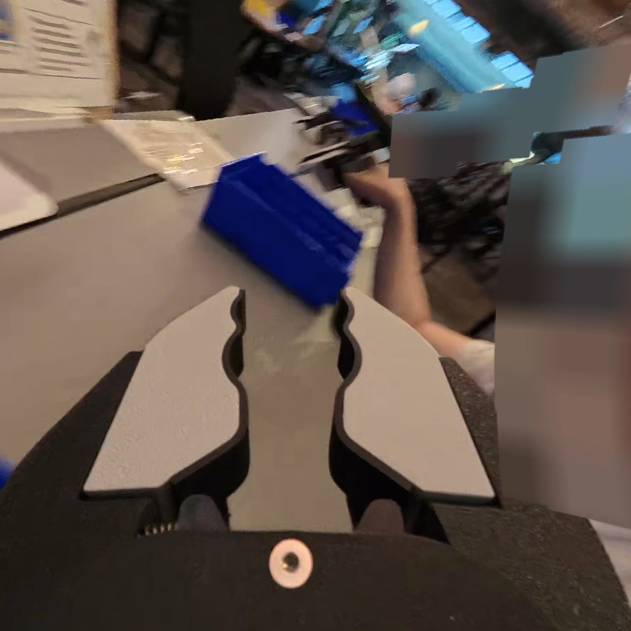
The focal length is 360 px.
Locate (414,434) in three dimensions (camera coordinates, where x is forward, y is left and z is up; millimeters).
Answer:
(75, -20, -24)

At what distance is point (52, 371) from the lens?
31.4 cm

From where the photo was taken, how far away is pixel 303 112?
188.1 centimetres

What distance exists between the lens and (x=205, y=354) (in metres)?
0.091

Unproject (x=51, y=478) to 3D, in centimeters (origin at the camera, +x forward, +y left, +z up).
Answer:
(6.1, 4.7, -2.9)

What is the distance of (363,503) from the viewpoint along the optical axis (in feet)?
0.244

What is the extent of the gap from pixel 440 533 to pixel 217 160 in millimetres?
887

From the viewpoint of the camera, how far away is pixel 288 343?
1.798ft

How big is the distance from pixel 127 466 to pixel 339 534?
1.56 inches

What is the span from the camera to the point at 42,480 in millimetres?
60

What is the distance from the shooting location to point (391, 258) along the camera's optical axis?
0.618m

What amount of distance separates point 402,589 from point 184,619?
1.10 inches

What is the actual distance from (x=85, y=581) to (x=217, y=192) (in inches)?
23.59

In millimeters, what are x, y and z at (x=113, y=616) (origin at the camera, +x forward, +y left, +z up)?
(43, 25, -37)

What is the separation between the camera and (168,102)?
2719 millimetres

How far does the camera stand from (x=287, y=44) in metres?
4.680

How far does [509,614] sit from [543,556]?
14mm

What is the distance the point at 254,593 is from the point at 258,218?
1.916 ft
